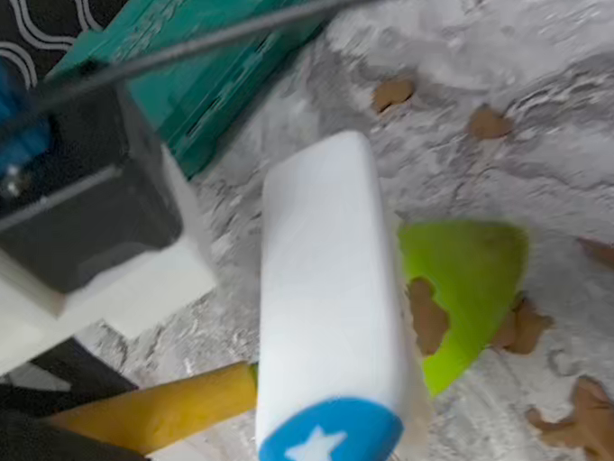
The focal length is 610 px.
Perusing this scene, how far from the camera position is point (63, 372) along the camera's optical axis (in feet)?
0.638

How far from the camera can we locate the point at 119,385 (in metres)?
0.213

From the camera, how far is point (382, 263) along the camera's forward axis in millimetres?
136

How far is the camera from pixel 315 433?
109 mm

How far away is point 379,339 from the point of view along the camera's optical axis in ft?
0.398

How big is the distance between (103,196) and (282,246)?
54 mm

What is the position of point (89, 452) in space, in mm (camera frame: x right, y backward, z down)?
(-66, -179, 63)

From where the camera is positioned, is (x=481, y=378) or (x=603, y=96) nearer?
(x=481, y=378)

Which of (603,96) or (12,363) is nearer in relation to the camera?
(12,363)

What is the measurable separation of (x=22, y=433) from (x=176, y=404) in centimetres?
6.0

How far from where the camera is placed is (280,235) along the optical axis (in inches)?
6.13

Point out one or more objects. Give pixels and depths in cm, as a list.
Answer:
- brush [334, 276]: 13.8 cm

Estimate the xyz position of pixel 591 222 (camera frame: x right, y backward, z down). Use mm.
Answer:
(137, -291, -3)

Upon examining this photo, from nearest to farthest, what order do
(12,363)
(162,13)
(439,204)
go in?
(12,363)
(439,204)
(162,13)

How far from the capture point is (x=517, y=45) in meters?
0.360

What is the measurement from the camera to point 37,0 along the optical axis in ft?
1.892

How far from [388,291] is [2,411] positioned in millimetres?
105
